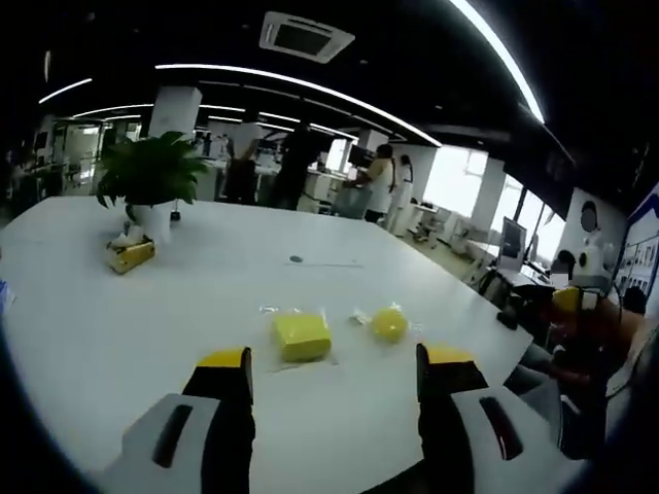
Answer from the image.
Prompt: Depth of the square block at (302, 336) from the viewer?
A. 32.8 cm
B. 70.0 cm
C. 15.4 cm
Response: A

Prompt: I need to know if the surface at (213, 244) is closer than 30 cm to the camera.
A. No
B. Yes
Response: A

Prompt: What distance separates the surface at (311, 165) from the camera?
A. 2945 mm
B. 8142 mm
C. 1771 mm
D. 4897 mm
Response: A

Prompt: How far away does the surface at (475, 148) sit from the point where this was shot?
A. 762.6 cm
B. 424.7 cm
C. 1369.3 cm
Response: B

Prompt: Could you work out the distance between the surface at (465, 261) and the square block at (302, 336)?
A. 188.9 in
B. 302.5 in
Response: A

